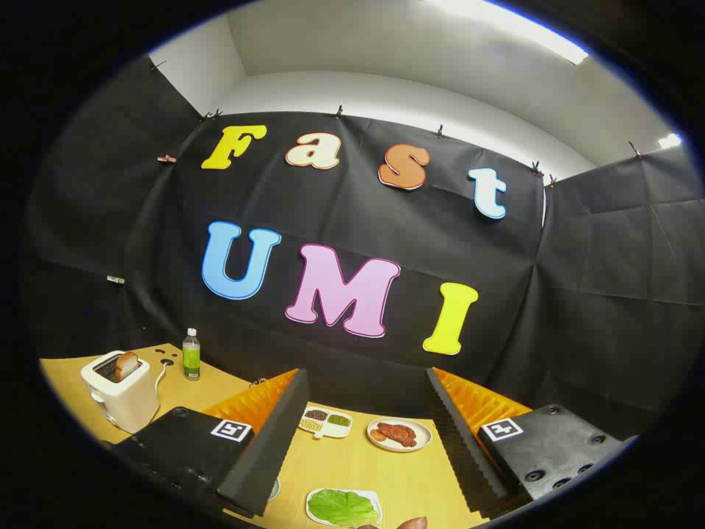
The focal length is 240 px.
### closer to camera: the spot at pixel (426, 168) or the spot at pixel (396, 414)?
The spot at pixel (396, 414).

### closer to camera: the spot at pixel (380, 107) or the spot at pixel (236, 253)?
The spot at pixel (236, 253).

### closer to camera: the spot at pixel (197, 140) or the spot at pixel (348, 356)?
The spot at pixel (348, 356).

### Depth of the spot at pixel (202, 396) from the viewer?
50.8cm.

